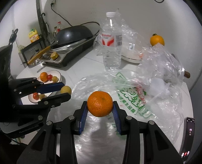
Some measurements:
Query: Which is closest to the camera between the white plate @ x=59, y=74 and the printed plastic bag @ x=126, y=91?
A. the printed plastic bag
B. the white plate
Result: A.
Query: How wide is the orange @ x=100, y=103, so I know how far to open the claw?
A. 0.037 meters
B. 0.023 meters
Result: A.
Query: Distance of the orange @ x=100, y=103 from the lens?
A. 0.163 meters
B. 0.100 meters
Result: B.
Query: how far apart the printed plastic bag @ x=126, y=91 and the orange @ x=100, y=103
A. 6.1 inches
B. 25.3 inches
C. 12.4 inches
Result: A.
